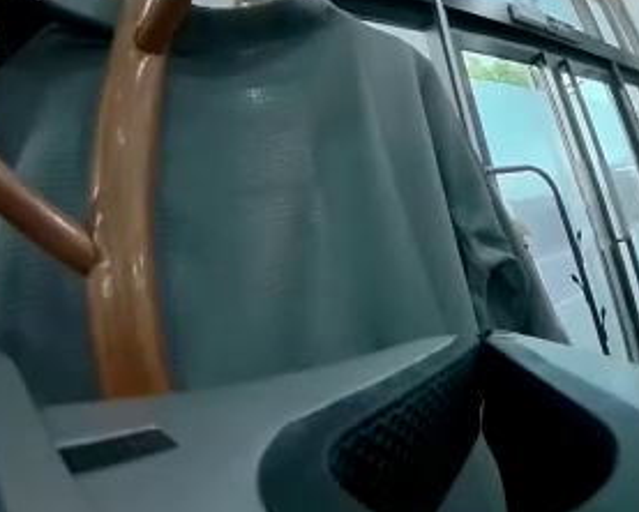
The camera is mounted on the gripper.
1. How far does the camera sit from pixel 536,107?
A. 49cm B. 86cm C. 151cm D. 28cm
C. 151cm
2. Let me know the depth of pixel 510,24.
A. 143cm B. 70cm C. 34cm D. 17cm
A. 143cm
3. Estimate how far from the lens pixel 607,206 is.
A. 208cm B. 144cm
B. 144cm
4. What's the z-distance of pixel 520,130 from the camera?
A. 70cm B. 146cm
B. 146cm
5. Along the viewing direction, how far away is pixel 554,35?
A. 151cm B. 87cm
A. 151cm
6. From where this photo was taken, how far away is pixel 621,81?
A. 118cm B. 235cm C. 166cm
C. 166cm
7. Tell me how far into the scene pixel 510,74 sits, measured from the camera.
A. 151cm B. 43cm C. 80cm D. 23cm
A. 151cm
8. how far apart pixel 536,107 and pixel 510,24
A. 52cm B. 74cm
A. 52cm
